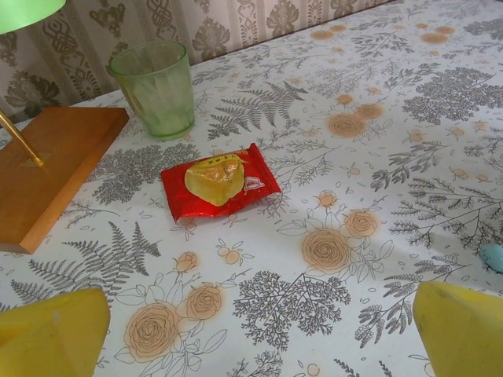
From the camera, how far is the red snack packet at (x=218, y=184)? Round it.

I'd estimate 30 cm.

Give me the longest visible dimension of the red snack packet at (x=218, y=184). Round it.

My estimate is 10 cm.

